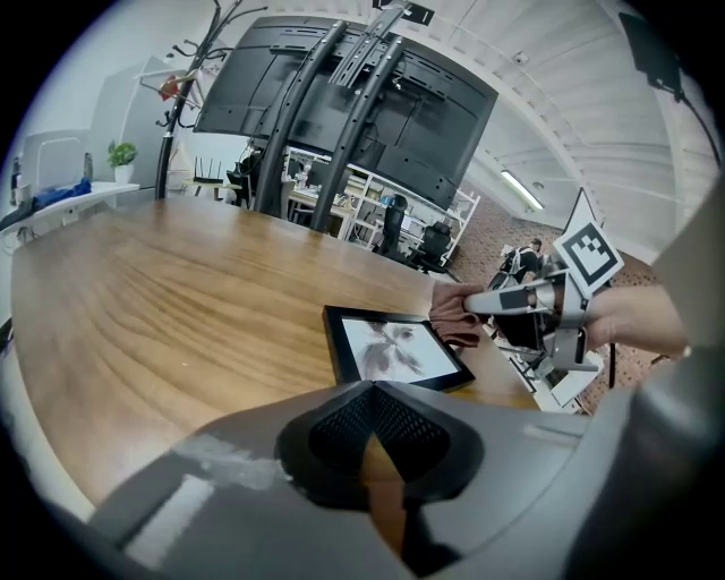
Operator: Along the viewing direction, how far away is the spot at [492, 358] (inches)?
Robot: Looks like 9.6 in.
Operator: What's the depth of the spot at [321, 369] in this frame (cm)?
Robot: I'd estimate 12.5 cm.
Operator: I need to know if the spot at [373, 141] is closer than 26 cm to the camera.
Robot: no
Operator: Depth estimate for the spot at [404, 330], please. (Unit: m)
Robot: 0.203 m.
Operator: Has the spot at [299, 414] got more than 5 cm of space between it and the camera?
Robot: yes
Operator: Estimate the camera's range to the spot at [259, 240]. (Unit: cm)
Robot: That's 28.7 cm.
